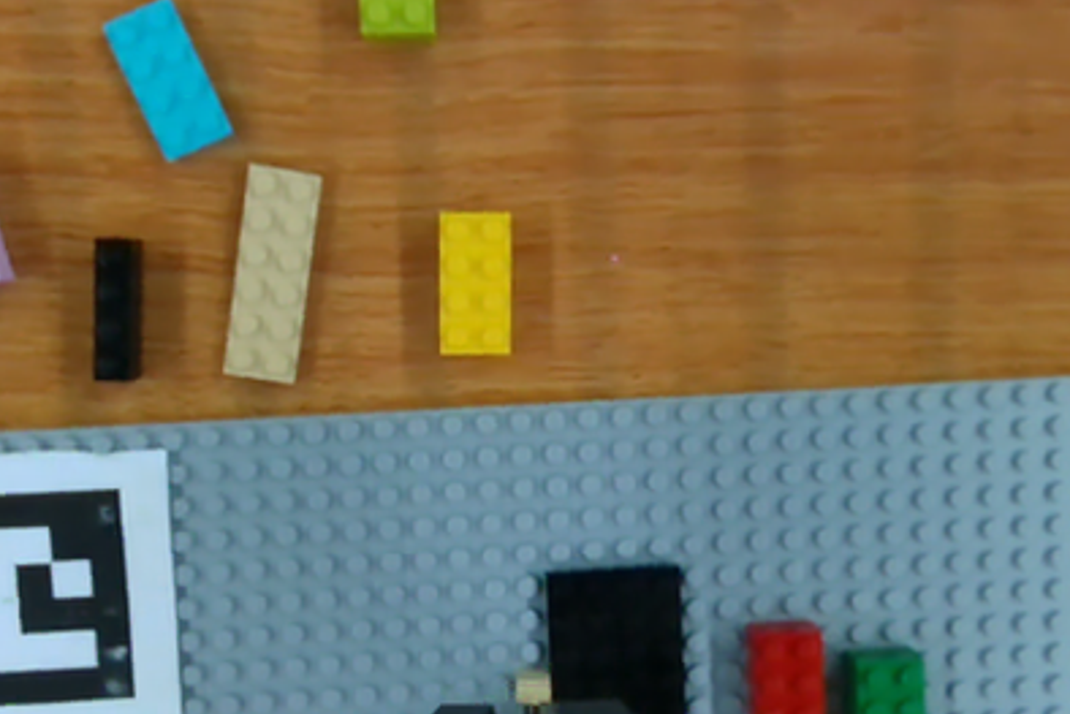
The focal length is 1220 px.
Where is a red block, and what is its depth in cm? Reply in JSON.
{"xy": [783, 644], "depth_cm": 28.6}
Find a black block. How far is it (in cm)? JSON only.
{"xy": [615, 606], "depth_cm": 28.6}
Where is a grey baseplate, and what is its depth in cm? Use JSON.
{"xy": [935, 517], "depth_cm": 29.4}
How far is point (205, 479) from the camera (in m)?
0.284
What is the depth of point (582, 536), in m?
0.291
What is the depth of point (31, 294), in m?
0.279
